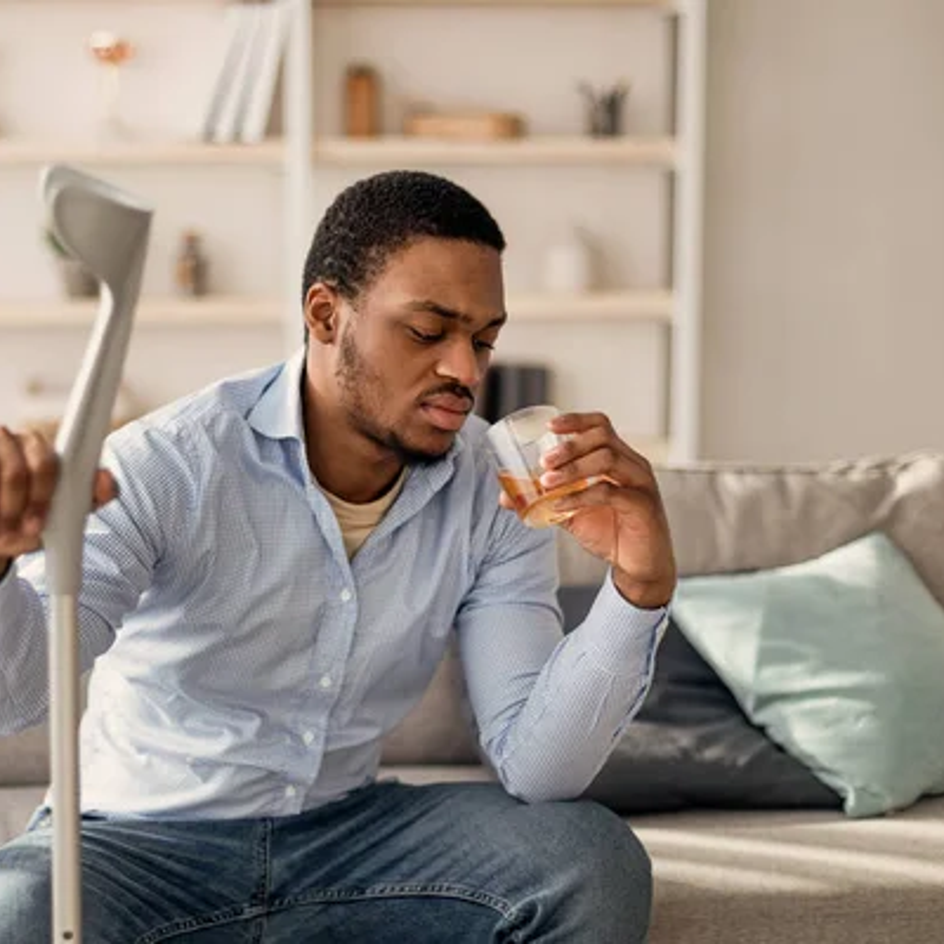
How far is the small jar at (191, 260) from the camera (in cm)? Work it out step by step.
Endpoints: (192, 231), (191, 297)
Real span ≈ 16.3 cm
Apparent span = sqrt((192 - 191)^2 + (297 - 231)^2) = 66 px
Focal length ≈ 2030 px
Depth = focal length * real span / apparent span = 2030 * 16.3 / 66 = 501.3 cm
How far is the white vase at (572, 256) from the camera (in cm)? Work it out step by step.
Endpoints: (576, 226), (576, 294)
Real span ≈ 17.1 cm
Apparent span = 294 - 226 = 68 px
Depth = focal length * real span / apparent span = 2030 * 17.1 / 68 = 510.5 cm
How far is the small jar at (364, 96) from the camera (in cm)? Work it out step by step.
Endpoints: (362, 63), (362, 138)
Real span ≈ 18.2 cm
Apparent span = 138 - 63 = 75 px
Depth = focal length * real span / apparent span = 2030 * 18.2 / 75 = 492.6 cm
